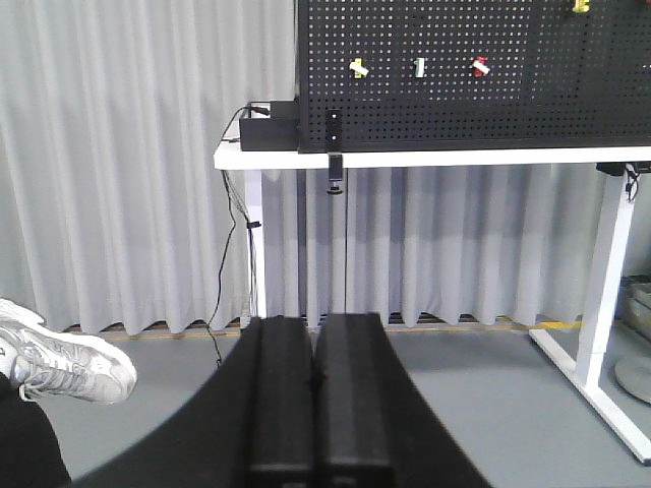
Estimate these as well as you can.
Q: depth from camera for the pale yellow switch at (358, 68)
(1) 1.7 feet (2) 3.3 feet (3) 0.9 feet
A: (2)
Q: Which of the point at (324, 392) and the point at (212, 36) is at the greater distance from the camera?
(1) the point at (212, 36) (2) the point at (324, 392)
A: (1)
Q: From the camera's point of view, is the point at (366, 74) or the point at (156, 102) farther away?
(1) the point at (366, 74) (2) the point at (156, 102)
A: (2)
